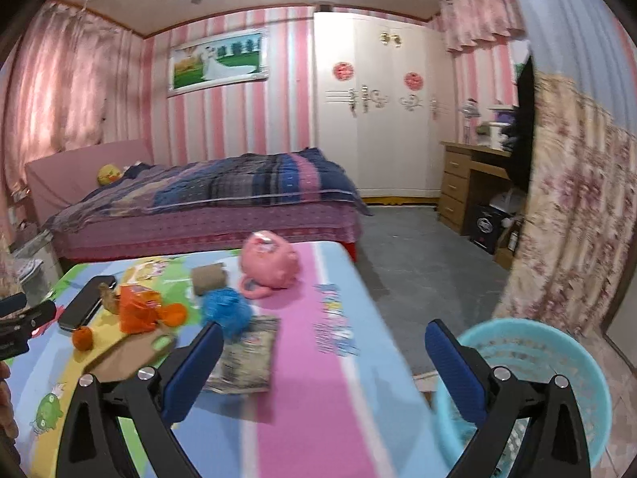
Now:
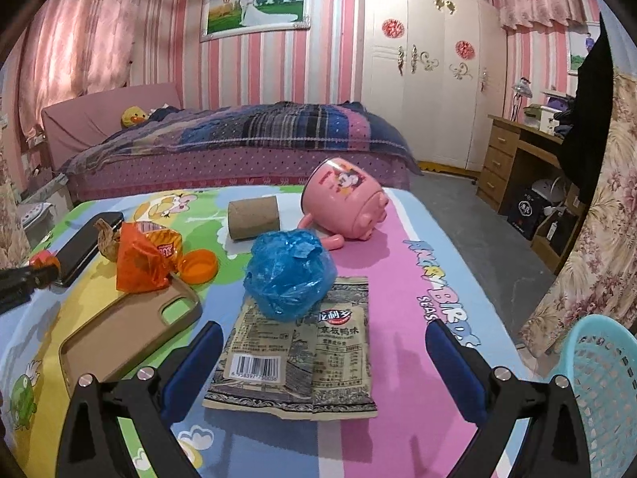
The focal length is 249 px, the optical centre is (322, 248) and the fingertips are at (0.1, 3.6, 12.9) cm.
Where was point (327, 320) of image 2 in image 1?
[247, 341]
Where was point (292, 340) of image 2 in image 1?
[227, 353]
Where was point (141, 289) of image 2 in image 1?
[138, 330]
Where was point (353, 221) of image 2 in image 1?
[272, 276]
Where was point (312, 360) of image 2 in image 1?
[236, 362]
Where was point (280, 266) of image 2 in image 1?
[214, 310]
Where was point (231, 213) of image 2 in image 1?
[193, 277]
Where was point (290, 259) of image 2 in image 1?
[219, 306]
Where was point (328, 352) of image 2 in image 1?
[246, 358]
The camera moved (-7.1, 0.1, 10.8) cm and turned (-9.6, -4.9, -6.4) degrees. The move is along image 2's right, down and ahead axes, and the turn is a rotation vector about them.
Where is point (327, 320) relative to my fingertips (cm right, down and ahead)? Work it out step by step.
Same point in image 1: (247, 341)
Lens distortion: too large to triangulate
Depth ≈ 15.9 cm
Right of the camera = (x - centre x) * depth / focal length = (327 - 322) * 15.9 / 249 = 0.3 cm
Down from the camera = (y - centre y) * depth / focal length = (320 - 248) * 15.9 / 249 = 4.6 cm
Offset = (right, down, depth) - fingertips = (0.3, 4.6, 15.9) - (0.1, 3.6, 12.9) = (0.2, 1.0, 3.0) cm
Between the fingers? no
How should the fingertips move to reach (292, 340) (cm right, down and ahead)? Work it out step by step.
Same point in image 1: (227, 353)
Lens distortion: too large to triangulate
Depth ≈ 14.5 cm
Right of the camera ≈ -1.9 cm
Down from the camera ≈ 5.6 cm
Offset = (right, down, depth) - fingertips = (-1.9, 5.6, 14.5) - (0.1, 3.6, 12.9) = (-2.0, 2.0, 1.6) cm
Between the fingers? no
